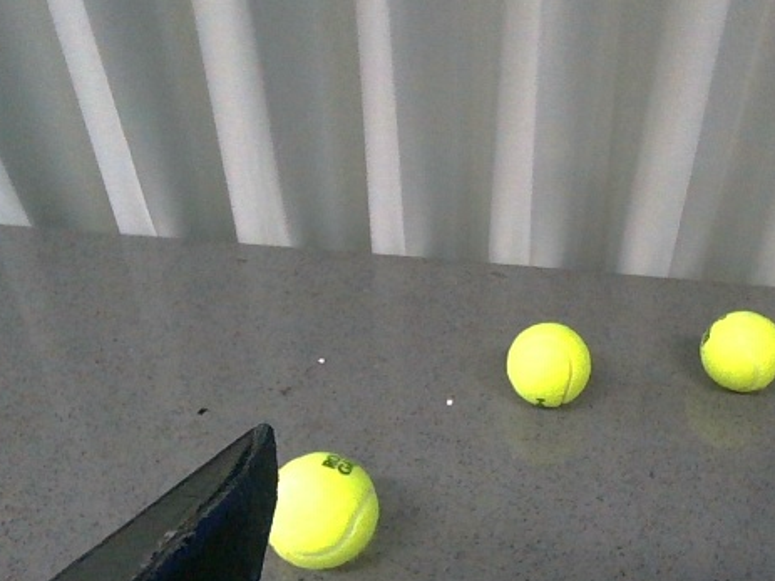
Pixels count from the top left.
- Distance and direction, both horizontal and vertical, from the gripper's aim to the tennis ball at (x=325, y=518) (centimeters)?
- Left: 9.7 cm and down: 21.8 cm.
- if the hand moves 30 cm straight ahead, does it still fall short of the tennis ball at (x=325, y=518)
(Y/N)
- N.
